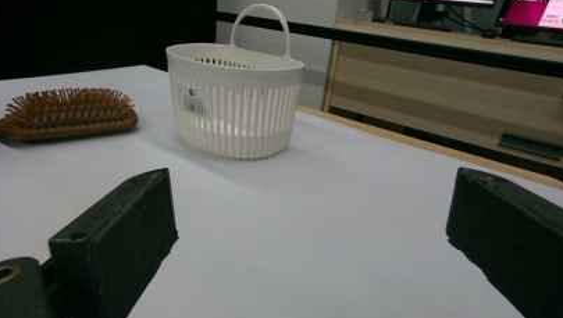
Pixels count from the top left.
Which lies at a shorter distance from the camera: the brush at 67,113 or the point at 103,49?
Answer:
The brush at 67,113.
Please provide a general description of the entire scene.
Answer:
A white plastic basket with a raised handle and a brown hairbrush rest on a white tabletop. The two dark jaws of a gripper are visible at the left and right edges of the view. In the background there is another desk with screens on it.
Guess how far the point at 360,88 is from the lens. Answer in centimetres.
Answer:
That's 148 centimetres.
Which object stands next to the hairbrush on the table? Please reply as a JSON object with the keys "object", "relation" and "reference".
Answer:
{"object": "white basket", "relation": "next to", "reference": "hairbrush"}
Tell me by how much the point at 135,34 is farther from the camera than the point at 512,132. Answer in centimetres.
Answer:
About 28 centimetres further away.
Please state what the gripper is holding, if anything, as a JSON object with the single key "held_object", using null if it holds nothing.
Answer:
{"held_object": null}
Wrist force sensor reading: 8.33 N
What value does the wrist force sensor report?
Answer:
The wrist force sensor reports 8.33 N.
